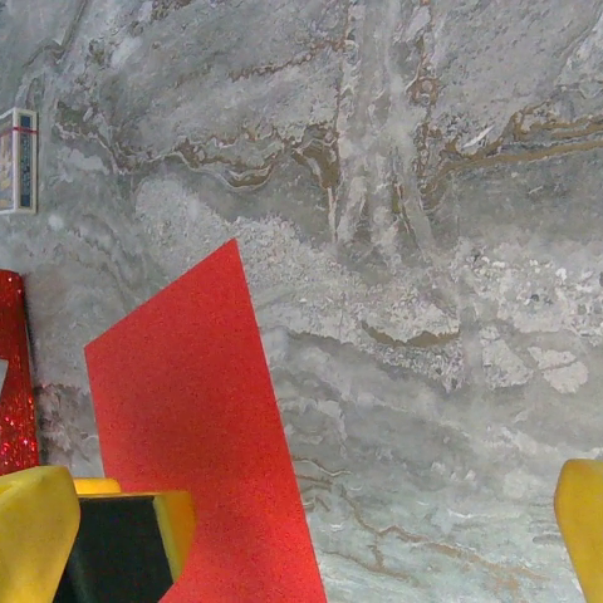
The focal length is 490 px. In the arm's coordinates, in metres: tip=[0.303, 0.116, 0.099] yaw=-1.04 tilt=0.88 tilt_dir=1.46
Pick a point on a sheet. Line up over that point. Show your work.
Sheet: at (199, 429)
Where the gripper would land: (503, 418)
Error right in the image ≈ -0.165 m
Error up in the image ≈ -0.025 m
Image right, in the arm's axes = (cos(yaw), sin(yaw)) = (cos(-1.04), sin(-1.04)) = (0.506, -0.862)
Image up, in the arm's axes = (-sin(yaw), cos(yaw)) = (0.862, 0.506)
Move = error right × image right + error up × image up = -0.165 × (0.506, -0.862) + (-0.025) × (0.862, 0.506) = (-0.105, 0.130) m
New position = tip + move = (0.303, 0.116) + (-0.105, 0.130) = (0.198, 0.246) m
Length of the move = √((-0.105)² + 0.130²) = 0.167 m
Lined up before the move (within 0.02 m)? 0.167 ≥ 0.02, so no
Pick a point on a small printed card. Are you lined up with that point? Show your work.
Small printed card: at (15, 158)
Where the gripper would land: (503, 418)
Error right in the image ≈ -0.399 m
Error up in the image ≈ 0.176 m
Image right, in the arm's axes = (cos(yaw), sin(yaw)) = (cos(-1.04), sin(-1.04)) = (0.506, -0.862)
Image up, in the arm's axes = (-sin(yaw), cos(yaw)) = (0.862, 0.506)
Move = error right × image right + error up × image up = -0.399 × (0.506, -0.862) + 0.176 × (0.862, 0.506) = (-0.050, 0.433) m
New position = tip + move = (0.303, 0.116) + (-0.050, 0.433) = (0.253, 0.549) m
Length of the move = √((-0.050)² + 0.433²) = 0.436 m
Lined up (within 0.02 m)? 0.436 ≥ 0.02, so no
